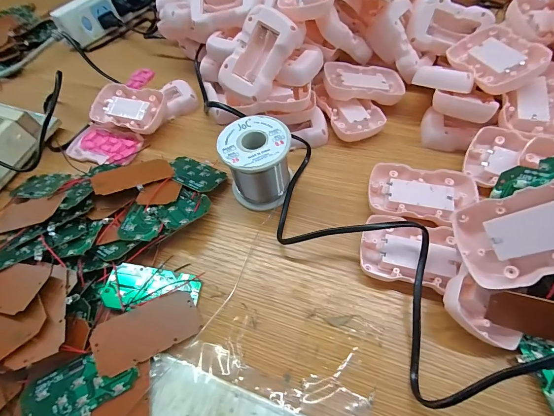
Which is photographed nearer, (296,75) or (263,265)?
(263,265)

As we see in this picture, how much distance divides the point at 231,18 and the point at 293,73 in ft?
0.36

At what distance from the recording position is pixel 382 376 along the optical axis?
20.9 cm

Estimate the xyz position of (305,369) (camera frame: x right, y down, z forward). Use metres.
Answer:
(0.020, 0.116, 0.216)

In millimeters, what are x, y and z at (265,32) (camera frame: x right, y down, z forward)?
(-11, -170, 291)

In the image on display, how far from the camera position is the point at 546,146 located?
245 mm

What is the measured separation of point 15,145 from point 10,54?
0.927ft

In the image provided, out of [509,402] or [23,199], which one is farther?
[23,199]

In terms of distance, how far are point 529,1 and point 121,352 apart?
486 millimetres

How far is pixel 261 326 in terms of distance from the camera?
23.5 cm

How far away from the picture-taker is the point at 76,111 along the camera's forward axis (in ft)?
1.45

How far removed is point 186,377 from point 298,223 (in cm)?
15.1

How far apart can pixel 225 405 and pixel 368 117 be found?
0.29 m

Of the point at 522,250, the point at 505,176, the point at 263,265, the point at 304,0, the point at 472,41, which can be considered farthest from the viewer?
the point at 472,41

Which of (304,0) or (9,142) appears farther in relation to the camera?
(9,142)

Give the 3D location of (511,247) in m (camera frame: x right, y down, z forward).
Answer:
(0.142, 0.024, 0.182)

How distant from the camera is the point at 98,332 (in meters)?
0.22

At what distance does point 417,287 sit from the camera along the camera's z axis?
0.22m

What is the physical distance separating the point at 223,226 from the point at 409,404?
20.1 cm

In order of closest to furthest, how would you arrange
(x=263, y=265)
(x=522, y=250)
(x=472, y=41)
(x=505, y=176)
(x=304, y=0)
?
(x=522, y=250) < (x=505, y=176) < (x=263, y=265) < (x=304, y=0) < (x=472, y=41)

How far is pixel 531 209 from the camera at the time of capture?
17.6 cm

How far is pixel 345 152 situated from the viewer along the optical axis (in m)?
0.32

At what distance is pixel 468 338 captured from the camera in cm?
21.5
